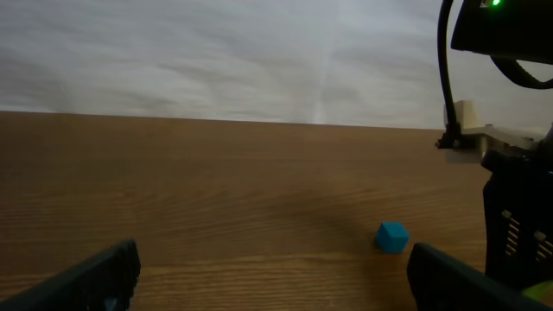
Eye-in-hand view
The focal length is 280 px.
| claw tip to the small blue cube distance | 29 centimeters |
